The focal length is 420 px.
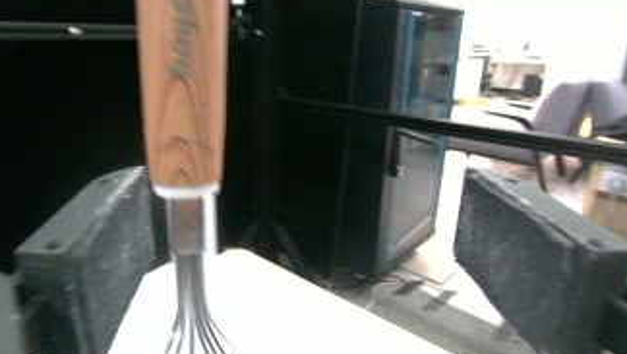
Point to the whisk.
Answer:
[182, 64]

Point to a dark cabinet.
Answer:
(399, 136)

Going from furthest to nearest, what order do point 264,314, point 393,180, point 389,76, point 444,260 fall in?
point 444,260 → point 393,180 → point 389,76 → point 264,314

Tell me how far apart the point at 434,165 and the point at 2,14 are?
5.785 feet

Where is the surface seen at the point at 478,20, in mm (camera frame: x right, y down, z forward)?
(1738, -1656, 4590)

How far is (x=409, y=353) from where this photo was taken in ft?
1.650

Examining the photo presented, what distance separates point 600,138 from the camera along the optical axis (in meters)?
1.307

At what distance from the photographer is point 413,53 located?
1.571m

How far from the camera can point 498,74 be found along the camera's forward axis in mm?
4598

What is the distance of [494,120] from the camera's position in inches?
122.65

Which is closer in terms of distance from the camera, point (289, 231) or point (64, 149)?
point (64, 149)

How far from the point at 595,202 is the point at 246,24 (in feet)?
3.993

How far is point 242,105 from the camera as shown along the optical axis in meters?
1.480

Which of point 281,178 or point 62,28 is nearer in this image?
point 62,28

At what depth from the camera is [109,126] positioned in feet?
3.858

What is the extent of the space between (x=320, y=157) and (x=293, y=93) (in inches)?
9.98

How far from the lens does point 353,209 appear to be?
5.558 feet

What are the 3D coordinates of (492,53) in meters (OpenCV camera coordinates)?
(1.890, -1.314, 4.624)

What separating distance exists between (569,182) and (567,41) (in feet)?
5.599
